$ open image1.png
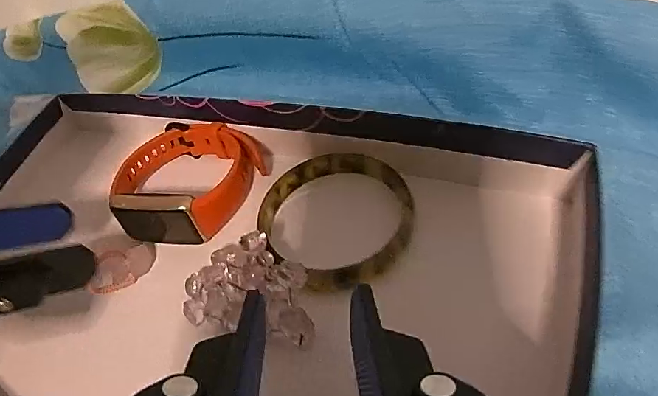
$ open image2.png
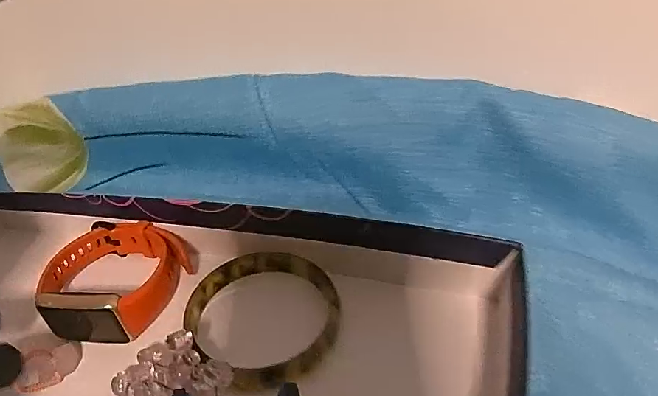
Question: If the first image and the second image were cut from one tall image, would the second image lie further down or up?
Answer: up

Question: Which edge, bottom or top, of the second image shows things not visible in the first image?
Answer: top

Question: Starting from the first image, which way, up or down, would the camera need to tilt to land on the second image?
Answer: up

